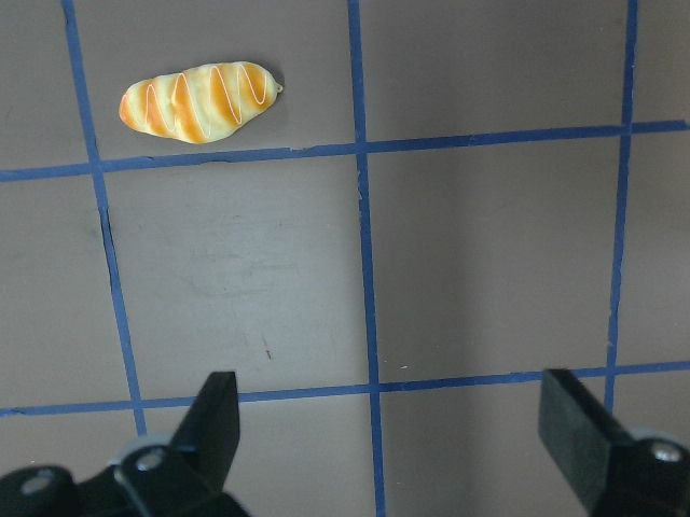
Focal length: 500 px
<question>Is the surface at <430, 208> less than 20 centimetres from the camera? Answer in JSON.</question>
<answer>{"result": false}</answer>
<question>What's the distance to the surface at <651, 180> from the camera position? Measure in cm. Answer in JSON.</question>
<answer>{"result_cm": 46.5}</answer>
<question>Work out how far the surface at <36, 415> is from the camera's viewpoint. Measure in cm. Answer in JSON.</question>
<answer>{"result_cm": 51.3}</answer>
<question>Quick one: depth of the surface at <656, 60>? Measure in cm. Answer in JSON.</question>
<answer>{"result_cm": 44.0}</answer>
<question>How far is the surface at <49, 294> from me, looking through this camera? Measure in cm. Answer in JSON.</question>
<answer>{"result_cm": 48.2}</answer>
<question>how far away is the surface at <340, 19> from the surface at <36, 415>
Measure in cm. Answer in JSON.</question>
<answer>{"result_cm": 48.7}</answer>
